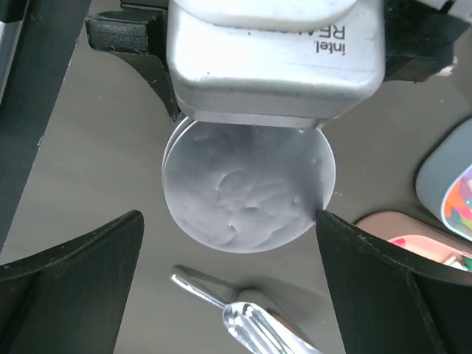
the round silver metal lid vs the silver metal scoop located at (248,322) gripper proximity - The round silver metal lid.
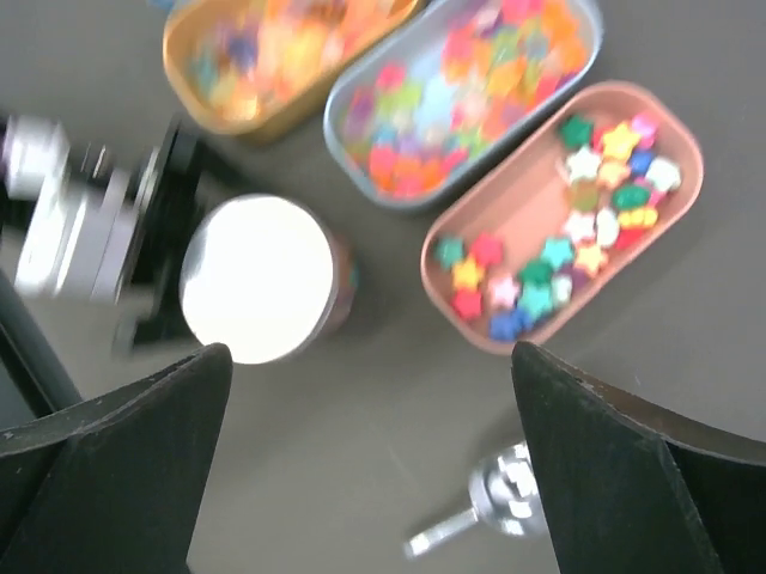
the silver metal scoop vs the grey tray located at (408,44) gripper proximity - The silver metal scoop.
